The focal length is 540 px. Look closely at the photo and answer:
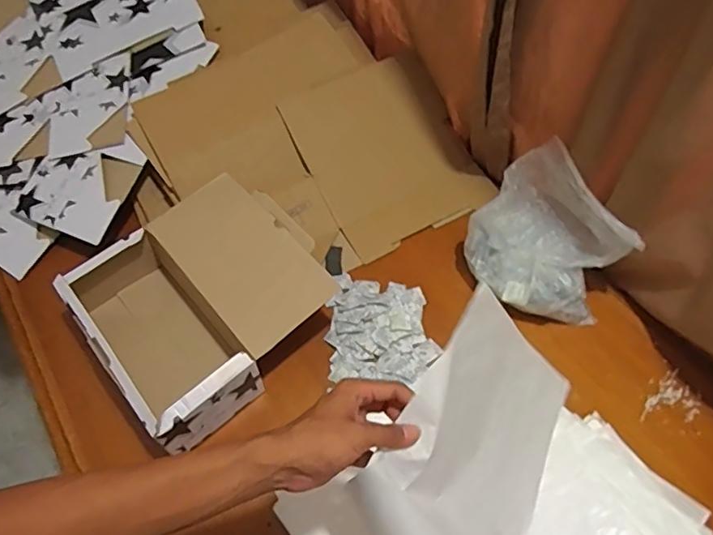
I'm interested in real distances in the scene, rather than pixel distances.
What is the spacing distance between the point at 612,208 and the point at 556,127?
14.3 centimetres

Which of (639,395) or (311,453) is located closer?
(311,453)

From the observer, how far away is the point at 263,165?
0.912m

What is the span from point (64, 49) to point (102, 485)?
0.905 meters

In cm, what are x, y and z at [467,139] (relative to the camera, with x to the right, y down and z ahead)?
(19.1, -22.2, 95.5)

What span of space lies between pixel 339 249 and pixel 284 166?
173mm

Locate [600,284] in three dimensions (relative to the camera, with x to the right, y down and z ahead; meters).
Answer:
(0.364, 0.026, 0.838)

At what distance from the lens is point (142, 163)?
0.878 meters

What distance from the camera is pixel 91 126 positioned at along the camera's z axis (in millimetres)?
906

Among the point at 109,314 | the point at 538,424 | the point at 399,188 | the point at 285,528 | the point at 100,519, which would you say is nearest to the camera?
the point at 100,519

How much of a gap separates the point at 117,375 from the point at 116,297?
0.206 meters

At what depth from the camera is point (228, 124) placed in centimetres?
92.7

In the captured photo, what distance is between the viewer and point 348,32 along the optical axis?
39.44 inches

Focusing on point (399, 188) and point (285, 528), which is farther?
point (399, 188)

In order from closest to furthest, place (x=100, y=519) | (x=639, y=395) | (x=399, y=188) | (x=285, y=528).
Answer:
(x=100, y=519), (x=285, y=528), (x=639, y=395), (x=399, y=188)

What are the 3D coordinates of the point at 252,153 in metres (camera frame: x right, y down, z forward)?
(-0.178, -0.194, 0.919)

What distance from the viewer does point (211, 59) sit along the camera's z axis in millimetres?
968

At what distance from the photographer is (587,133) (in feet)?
2.397

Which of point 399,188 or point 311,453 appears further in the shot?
point 399,188

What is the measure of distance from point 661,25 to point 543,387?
37.5 centimetres

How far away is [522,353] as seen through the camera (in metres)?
0.559

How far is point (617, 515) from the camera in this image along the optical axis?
64.9 centimetres

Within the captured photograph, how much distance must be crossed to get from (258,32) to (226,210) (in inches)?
16.58
